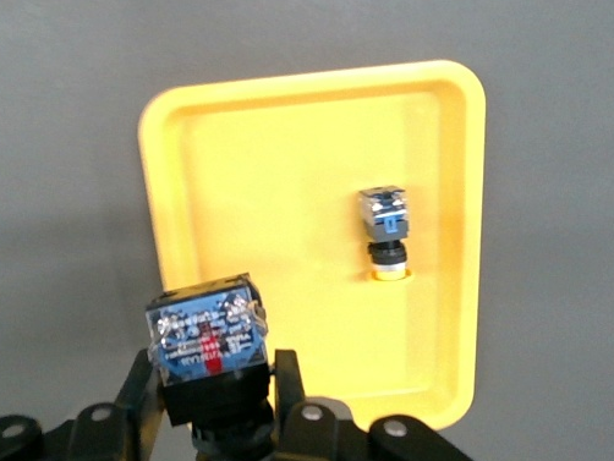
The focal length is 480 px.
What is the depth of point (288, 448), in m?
0.10
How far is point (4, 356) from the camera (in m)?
0.45
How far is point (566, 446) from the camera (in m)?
0.48
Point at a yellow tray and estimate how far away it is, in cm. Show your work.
Pixel: (258, 165)
Endpoints: (156, 239), (479, 245)
Size in the image = √((479 - 156)² + (245 - 239)²) = 323 px
Physical size ≈ 26.8 cm
Distance from the camera = focal length · physical size / size in the image = 480 · 26.8 / 323 = 39.8 cm
